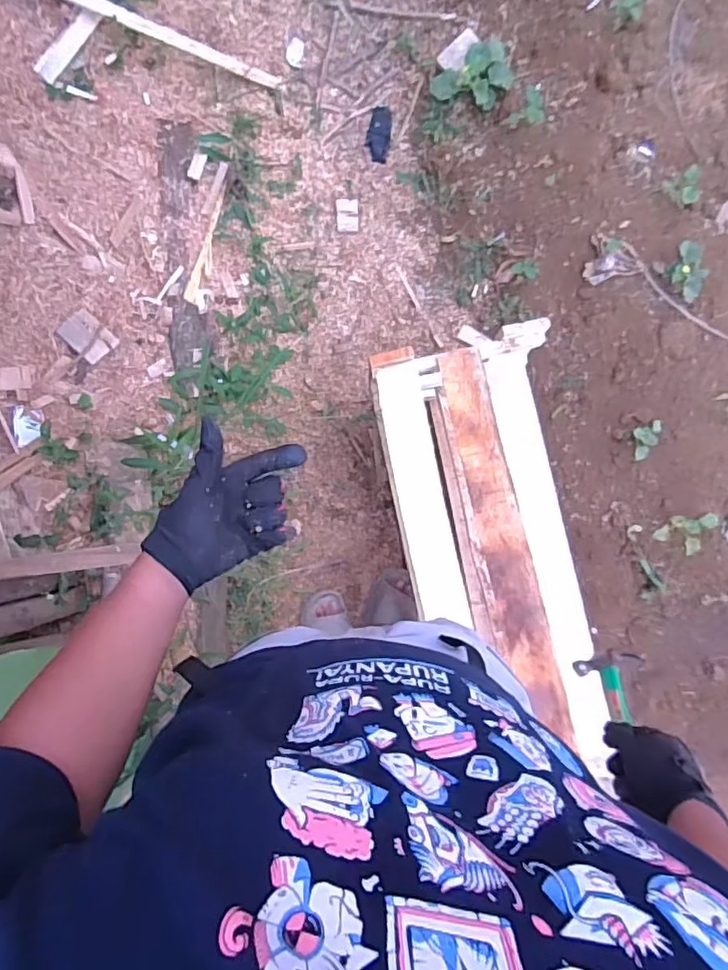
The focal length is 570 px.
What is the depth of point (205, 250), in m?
1.393
